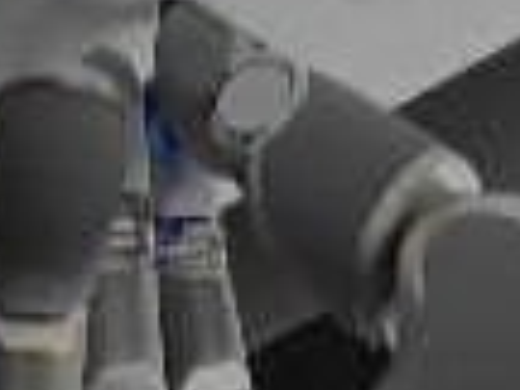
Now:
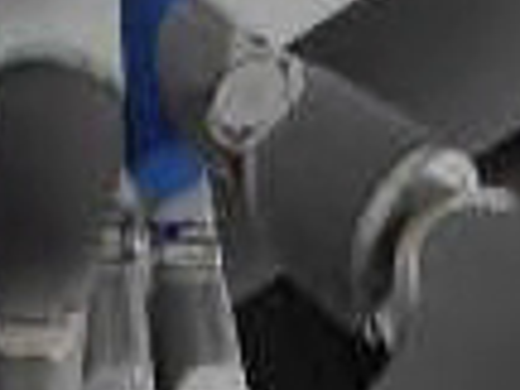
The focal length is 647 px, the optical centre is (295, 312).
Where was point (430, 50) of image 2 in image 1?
out of view
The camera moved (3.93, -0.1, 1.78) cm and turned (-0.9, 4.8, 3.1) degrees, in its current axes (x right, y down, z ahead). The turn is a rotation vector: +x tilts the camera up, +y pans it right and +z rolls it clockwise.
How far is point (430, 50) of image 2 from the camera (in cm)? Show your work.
In image 1: out of view, so can't triangulate
Depth by eye ≈ 31.5 cm
